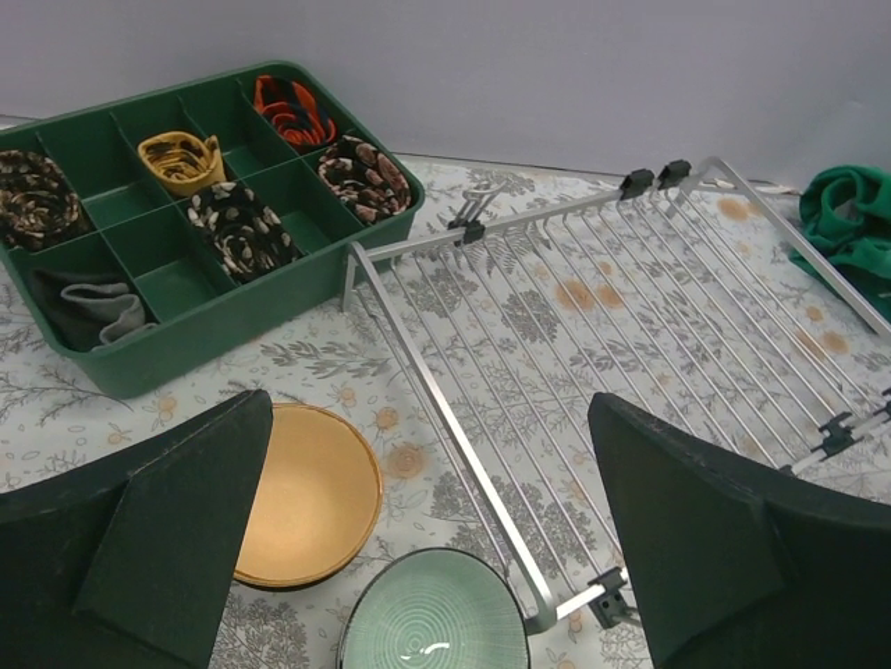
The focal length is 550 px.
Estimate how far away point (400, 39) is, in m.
0.534
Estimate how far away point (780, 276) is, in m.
0.631
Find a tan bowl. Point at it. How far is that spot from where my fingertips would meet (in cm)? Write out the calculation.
Where the fingertips would meet: pixel (429, 405), depth: about 14.9 cm
Tan bowl: pixel (320, 491), depth: about 37.3 cm
Ahead = object depth - fingertip depth = 37.3 - 14.9 = 22.4 cm
Right of the fingertips: about -7.6 cm
Down from the fingertips: about 8.6 cm
Total distance = sqrt(ahead^2 + right^2 + down^2) = sqrt(22.4^2 + (-7.6)^2 + 8.6^2) = 25.2 cm
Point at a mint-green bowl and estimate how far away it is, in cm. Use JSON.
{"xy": [437, 609], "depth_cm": 31.9}
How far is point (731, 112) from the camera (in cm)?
64.6
